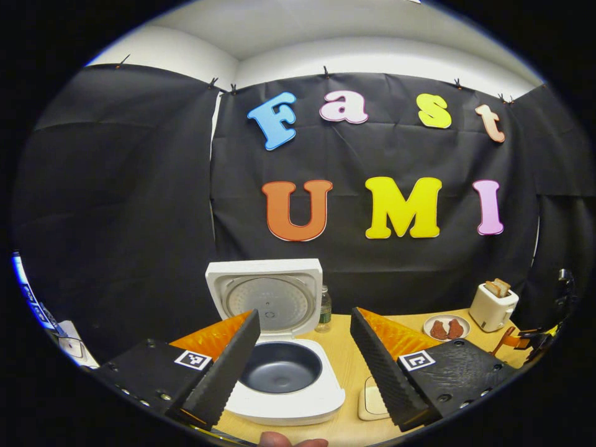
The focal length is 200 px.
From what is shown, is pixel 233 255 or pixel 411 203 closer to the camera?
pixel 411 203

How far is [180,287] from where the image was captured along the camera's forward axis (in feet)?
2.366

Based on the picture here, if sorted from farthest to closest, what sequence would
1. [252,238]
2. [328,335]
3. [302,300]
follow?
[252,238]
[328,335]
[302,300]

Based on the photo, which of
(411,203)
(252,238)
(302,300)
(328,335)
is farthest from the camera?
(252,238)

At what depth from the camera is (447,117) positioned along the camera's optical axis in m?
0.575

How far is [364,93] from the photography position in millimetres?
703

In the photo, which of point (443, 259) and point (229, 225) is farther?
point (229, 225)

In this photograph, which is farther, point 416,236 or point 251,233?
point 251,233

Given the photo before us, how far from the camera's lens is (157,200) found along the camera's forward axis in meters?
0.658

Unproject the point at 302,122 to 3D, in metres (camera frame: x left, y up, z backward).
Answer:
(-0.011, 0.541, -0.827)

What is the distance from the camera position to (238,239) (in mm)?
906

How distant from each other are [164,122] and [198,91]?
31.7 cm

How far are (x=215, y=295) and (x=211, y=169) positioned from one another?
0.774 metres

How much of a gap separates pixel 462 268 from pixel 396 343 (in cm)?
88.6

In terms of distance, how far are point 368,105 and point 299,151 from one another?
41.2cm

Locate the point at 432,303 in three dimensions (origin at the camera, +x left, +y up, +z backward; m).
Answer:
(-0.616, -0.427, -0.694)

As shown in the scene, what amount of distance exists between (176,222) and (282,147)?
24.27 inches

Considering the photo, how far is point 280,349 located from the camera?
1.257 ft

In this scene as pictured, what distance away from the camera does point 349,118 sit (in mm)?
751

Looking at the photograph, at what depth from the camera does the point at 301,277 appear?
0.357 metres

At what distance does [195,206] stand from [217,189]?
0.498ft

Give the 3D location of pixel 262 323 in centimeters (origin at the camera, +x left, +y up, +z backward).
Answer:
(8.5, -25.6, -39.5)

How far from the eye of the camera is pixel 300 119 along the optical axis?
2.716 ft
